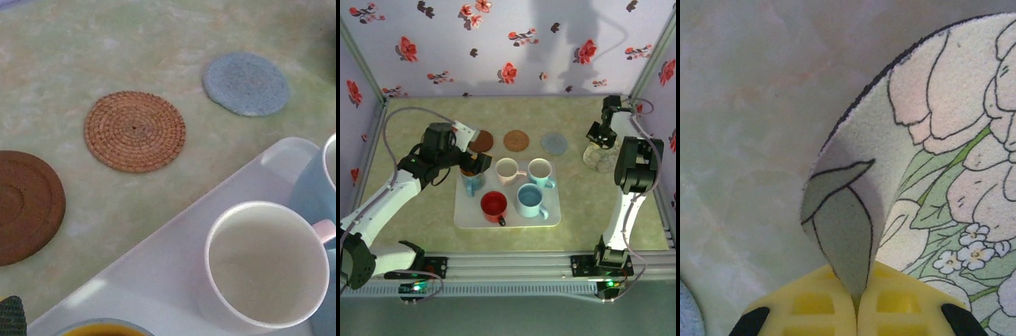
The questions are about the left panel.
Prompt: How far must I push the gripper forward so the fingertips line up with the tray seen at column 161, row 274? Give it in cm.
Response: 15.8 cm ahead.

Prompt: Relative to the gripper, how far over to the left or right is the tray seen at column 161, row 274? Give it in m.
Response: Probably 0.027 m left.

